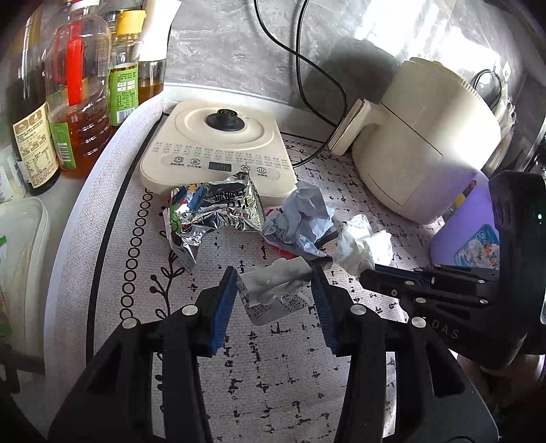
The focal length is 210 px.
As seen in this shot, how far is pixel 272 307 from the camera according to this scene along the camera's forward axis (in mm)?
117

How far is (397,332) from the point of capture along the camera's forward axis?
63mm

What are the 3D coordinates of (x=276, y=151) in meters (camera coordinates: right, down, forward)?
(0.006, -0.086, 0.259)

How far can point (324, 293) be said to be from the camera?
9.1 cm

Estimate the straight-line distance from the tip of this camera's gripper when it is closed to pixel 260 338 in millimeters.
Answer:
56

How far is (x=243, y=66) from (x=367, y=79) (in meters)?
0.241

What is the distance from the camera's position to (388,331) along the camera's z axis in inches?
2.54

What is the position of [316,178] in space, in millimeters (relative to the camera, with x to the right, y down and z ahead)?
(65, -59, 300)

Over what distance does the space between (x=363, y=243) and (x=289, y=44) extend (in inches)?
13.00

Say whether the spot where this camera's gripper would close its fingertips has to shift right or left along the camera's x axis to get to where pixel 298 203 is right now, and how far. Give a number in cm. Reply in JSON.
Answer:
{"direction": "right", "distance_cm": 2.1}

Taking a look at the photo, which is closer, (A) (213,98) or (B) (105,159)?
(B) (105,159)

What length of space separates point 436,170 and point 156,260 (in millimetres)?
358

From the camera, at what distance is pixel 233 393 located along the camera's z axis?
0.342 ft

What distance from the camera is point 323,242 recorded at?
16.9cm

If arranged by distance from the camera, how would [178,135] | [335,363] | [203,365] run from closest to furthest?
1. [203,365]
2. [335,363]
3. [178,135]

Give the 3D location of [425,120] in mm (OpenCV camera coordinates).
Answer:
(210, -135, 207)

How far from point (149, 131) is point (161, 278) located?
227mm

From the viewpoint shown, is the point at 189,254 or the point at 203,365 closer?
the point at 203,365

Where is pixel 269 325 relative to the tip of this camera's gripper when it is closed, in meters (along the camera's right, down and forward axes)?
(-0.002, 0.048, 0.017)

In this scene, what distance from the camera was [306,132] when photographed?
0.384m

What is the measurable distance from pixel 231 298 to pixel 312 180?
0.757 feet

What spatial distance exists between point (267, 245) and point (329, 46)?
35.2 cm

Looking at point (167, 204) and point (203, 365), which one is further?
point (167, 204)

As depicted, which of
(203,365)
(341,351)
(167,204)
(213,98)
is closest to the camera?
(341,351)

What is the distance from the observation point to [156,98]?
24.1 cm

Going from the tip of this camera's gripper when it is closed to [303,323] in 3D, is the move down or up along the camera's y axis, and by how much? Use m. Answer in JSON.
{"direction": "down", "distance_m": 0.052}

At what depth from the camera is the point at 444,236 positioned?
0.249m
